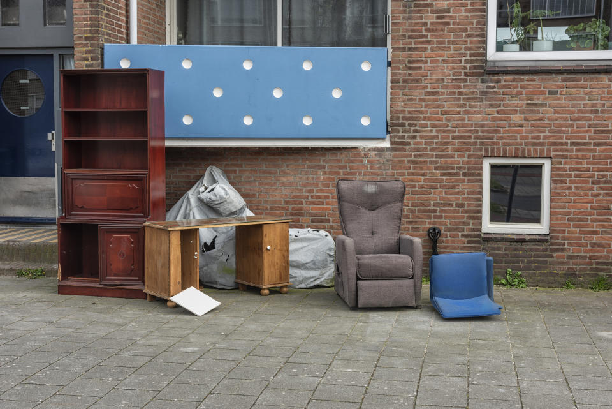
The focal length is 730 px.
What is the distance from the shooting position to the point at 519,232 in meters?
7.68

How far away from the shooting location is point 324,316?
629cm

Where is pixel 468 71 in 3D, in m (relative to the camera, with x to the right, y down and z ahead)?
(1.72, -1.40, 7.64)

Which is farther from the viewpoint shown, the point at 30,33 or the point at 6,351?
the point at 30,33

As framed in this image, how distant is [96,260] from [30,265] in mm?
922

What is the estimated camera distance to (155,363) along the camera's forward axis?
4.80m

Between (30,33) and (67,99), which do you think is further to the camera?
(30,33)

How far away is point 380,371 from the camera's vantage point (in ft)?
15.2

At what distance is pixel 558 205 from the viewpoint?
24.9 ft

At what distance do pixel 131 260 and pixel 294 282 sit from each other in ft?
5.45

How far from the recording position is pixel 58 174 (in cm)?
875

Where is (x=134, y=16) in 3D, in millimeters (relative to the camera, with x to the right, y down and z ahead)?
(-1925, -2108, 8125)

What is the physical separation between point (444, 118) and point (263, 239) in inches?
93.4

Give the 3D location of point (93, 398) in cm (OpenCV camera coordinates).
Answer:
(-120, 110, 411)

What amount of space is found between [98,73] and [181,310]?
8.15 ft

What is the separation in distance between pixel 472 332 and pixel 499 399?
1.61 m

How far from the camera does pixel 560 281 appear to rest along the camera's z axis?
25.0ft

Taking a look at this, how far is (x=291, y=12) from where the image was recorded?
8352 mm

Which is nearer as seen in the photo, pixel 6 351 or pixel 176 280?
pixel 6 351

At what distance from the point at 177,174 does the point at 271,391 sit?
4.39 m

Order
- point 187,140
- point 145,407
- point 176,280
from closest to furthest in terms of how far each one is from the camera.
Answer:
1. point 145,407
2. point 176,280
3. point 187,140

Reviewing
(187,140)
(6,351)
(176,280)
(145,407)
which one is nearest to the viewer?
(145,407)

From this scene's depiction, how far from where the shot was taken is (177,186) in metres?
8.21
